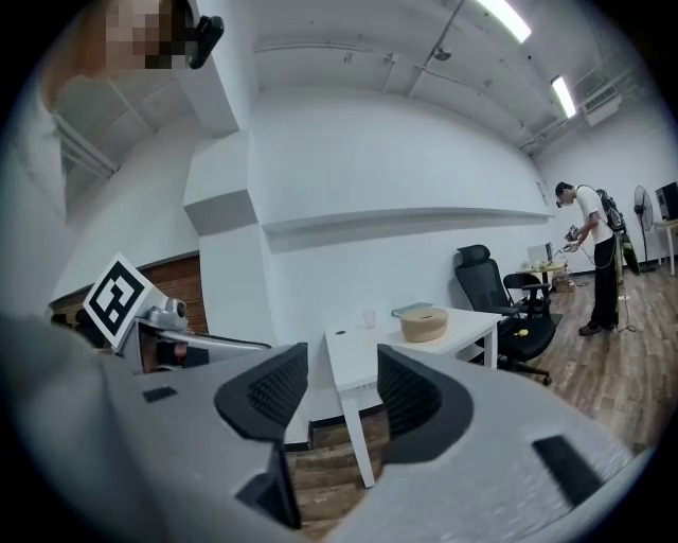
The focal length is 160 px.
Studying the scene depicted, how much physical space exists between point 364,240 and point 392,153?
756mm

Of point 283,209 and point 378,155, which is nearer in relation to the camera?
point 283,209

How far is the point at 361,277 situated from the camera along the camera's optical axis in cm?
111.6

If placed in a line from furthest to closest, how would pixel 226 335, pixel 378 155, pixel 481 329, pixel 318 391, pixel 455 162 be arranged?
pixel 455 162 > pixel 378 155 > pixel 318 391 > pixel 226 335 > pixel 481 329

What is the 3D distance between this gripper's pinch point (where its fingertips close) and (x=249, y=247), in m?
0.912

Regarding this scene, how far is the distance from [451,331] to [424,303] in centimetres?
49.8

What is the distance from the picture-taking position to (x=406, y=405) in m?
0.070

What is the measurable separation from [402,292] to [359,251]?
439 millimetres

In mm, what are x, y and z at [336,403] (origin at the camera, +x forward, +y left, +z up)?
(971, 33, -1014)

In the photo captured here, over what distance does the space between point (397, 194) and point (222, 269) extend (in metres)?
1.240

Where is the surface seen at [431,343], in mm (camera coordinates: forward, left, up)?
(564, -370, -312)

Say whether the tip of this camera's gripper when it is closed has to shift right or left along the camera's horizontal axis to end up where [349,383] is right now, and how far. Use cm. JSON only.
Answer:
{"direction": "right", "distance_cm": 3.2}

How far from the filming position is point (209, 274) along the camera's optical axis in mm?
790

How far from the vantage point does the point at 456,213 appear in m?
1.287

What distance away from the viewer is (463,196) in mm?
1181

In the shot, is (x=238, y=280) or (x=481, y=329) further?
(x=238, y=280)

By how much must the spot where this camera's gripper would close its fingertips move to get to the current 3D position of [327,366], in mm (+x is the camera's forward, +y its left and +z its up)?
(897, 83, -641)

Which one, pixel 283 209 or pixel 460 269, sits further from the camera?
pixel 460 269

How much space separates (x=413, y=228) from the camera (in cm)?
122.8

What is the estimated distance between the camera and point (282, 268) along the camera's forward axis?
1.045 m

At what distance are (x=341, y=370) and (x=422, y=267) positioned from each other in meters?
1.008

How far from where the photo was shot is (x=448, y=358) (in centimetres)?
7.2

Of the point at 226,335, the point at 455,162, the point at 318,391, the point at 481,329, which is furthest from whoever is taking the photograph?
the point at 455,162

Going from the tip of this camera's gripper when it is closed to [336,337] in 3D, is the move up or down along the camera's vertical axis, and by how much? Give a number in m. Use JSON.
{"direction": "down", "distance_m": 0.358}

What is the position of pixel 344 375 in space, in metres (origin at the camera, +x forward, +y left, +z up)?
(0.471, -0.013, -0.364)

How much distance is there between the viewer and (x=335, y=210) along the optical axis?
0.969 m

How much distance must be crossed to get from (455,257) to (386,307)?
0.807m
